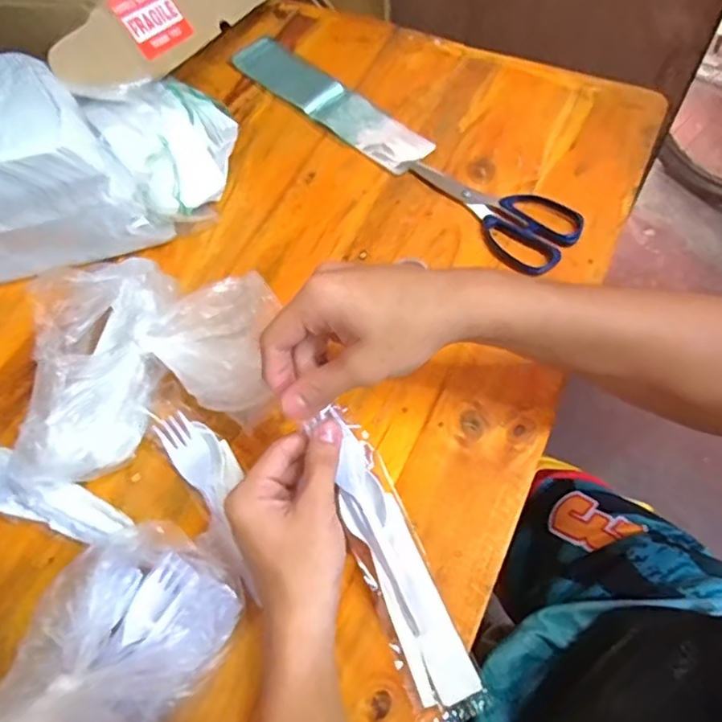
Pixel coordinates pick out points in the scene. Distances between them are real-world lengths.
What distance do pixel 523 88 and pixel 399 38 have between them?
5.75 inches

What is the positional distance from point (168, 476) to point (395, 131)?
1.280ft

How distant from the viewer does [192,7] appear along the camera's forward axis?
574 millimetres

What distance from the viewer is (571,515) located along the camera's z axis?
0.566 meters

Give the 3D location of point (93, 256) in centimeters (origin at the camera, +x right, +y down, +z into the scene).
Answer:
(-24.0, -9.4, 53.6)

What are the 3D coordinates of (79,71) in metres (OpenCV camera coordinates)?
(-0.235, -0.241, 0.497)

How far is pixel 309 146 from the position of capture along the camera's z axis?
0.595m

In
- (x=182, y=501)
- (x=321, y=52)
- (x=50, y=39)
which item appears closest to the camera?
(x=182, y=501)

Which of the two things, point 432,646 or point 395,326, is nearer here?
point 395,326

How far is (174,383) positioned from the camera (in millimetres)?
447

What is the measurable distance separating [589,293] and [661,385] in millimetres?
72

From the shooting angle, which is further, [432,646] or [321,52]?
[321,52]

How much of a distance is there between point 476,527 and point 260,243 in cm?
30.9

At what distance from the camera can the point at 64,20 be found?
0.492m

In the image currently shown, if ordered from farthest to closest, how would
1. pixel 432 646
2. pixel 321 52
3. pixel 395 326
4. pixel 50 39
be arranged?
pixel 321 52
pixel 50 39
pixel 432 646
pixel 395 326

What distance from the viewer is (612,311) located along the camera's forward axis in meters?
0.348

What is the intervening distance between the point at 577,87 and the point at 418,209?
9.05 inches

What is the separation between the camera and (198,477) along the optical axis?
1.445ft

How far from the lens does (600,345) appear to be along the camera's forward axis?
35.0 centimetres

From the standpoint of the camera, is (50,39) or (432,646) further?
(50,39)

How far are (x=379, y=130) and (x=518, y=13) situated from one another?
42.5cm

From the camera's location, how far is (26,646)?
1.197 feet

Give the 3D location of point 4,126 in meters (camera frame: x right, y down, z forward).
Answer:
(-0.260, -0.171, 0.435)
